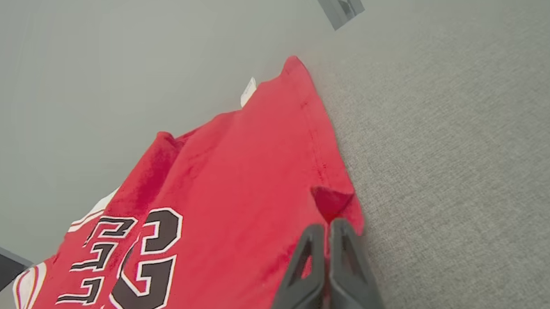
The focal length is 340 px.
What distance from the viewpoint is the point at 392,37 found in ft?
0.967

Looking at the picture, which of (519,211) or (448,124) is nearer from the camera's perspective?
(519,211)

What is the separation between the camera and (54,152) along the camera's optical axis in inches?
28.84

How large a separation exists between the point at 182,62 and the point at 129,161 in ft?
0.805

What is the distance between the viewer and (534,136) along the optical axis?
15.2cm

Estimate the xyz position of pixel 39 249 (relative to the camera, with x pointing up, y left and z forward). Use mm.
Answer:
(-224, 549, 854)

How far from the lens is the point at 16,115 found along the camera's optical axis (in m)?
0.685

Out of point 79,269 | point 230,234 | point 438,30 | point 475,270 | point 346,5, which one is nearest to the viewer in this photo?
point 475,270

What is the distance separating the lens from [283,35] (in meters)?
0.670

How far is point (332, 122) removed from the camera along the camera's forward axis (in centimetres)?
25.5

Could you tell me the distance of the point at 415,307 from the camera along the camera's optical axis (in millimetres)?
138

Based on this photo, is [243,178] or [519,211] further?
[243,178]

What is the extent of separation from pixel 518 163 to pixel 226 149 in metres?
0.216

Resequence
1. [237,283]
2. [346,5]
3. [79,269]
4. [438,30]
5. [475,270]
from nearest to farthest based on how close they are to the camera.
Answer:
[475,270] < [237,283] < [438,30] < [79,269] < [346,5]

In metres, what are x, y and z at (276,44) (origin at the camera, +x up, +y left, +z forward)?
(0.211, -0.006, 0.677)

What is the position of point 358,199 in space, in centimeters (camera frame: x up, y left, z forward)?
(-2.6, -4.8, 19.1)

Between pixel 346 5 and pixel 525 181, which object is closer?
pixel 525 181

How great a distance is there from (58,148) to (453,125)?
0.756 meters

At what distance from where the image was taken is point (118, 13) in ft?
2.030

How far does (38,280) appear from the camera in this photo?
38.0 centimetres

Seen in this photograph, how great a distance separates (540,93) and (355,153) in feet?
0.356

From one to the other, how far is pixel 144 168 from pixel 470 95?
295mm

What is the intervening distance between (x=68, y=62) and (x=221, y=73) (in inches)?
10.18
